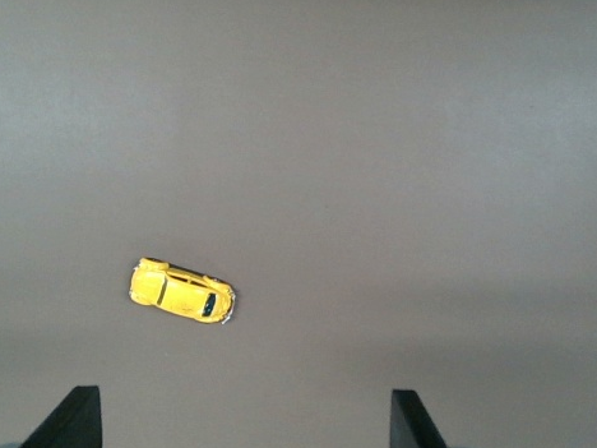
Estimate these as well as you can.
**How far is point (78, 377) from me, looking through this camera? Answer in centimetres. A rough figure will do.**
54 cm.

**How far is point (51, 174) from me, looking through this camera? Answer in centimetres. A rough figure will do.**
51 cm.

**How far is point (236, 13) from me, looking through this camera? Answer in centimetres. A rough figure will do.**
50 cm.

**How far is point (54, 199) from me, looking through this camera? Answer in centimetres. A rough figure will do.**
51 cm.

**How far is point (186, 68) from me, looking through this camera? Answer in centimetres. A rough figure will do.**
51 cm.

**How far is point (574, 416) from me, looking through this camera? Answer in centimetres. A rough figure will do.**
57 cm.

